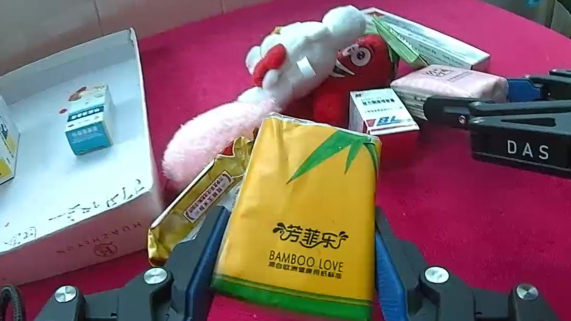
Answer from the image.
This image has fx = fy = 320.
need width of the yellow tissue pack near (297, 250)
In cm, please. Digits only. 4.6
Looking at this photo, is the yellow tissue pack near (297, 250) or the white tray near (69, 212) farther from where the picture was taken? white tray
